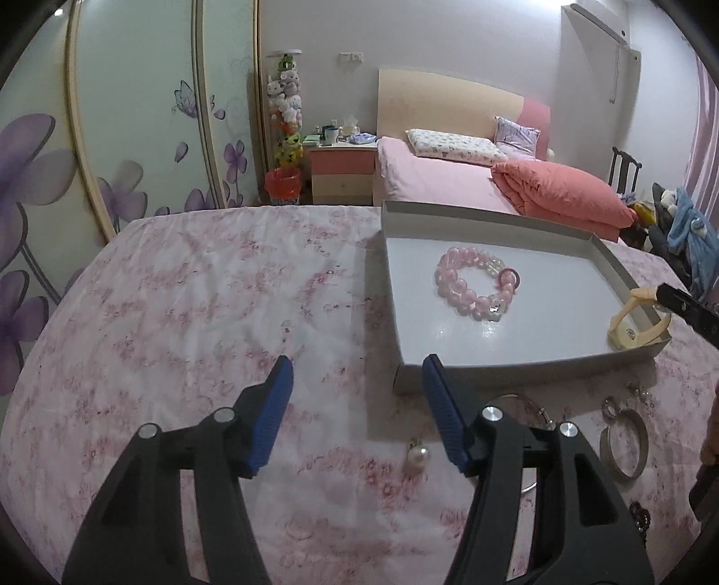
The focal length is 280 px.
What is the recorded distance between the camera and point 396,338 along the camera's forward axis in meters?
0.17

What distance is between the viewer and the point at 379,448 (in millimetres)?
142

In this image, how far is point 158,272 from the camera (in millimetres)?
252

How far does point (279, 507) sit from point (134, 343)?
18.4 cm

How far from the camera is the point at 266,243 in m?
0.29

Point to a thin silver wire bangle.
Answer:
(524, 398)

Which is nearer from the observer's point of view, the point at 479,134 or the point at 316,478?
the point at 316,478

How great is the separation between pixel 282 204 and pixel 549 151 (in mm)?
2274

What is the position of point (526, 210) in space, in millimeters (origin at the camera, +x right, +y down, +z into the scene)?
(763, -375, 1046)

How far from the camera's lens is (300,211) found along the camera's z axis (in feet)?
1.14

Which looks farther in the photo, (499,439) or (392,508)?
(392,508)

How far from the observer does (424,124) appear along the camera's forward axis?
1745mm

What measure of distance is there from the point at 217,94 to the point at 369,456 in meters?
1.66

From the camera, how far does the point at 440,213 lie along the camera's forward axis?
0.30 m

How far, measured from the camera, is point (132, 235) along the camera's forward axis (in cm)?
31.7

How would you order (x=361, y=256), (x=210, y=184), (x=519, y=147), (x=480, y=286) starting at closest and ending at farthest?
(x=480, y=286), (x=361, y=256), (x=210, y=184), (x=519, y=147)

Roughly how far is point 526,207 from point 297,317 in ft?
4.04

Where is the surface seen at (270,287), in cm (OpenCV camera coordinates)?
(-7.8, -0.5, 23.9)
